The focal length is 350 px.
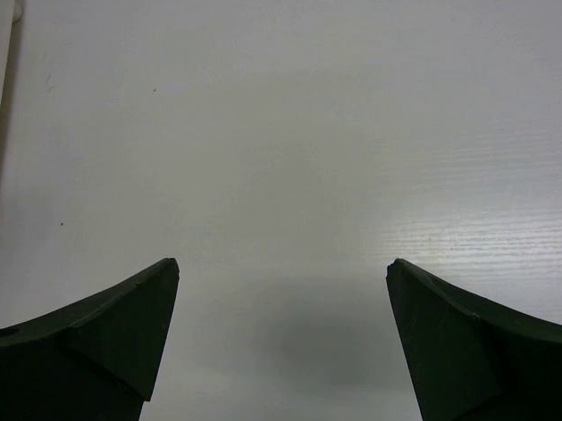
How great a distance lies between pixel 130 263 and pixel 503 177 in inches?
13.91

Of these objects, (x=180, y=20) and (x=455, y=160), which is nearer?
(x=455, y=160)

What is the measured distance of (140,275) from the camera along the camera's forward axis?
12.4 centimetres

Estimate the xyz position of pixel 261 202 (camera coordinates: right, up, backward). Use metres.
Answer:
(-0.018, 0.007, -0.329)

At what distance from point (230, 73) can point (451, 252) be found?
0.273 meters

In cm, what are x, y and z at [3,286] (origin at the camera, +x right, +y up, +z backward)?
(-34.2, -9.4, -43.4)

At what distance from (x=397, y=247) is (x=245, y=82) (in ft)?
0.723

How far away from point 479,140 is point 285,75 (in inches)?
7.26

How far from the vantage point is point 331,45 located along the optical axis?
332 millimetres

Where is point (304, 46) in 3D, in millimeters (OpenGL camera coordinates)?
(23, 159, -342)

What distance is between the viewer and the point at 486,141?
0.885 ft

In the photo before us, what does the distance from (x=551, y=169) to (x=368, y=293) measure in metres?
0.163

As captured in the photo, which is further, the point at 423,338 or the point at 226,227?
the point at 226,227

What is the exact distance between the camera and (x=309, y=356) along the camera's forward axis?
0.289 metres

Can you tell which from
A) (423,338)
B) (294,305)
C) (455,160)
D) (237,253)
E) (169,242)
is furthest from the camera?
(169,242)

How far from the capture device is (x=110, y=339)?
0.304 ft

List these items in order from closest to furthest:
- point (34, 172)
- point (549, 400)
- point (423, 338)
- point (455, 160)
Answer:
1. point (549, 400)
2. point (423, 338)
3. point (455, 160)
4. point (34, 172)

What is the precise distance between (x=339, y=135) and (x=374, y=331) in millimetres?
169

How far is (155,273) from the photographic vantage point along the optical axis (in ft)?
0.415

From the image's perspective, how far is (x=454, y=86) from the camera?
0.936ft

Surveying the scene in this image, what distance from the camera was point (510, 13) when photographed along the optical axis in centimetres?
28.0

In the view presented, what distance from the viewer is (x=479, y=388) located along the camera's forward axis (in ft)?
0.257

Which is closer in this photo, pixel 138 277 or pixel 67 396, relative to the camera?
pixel 67 396
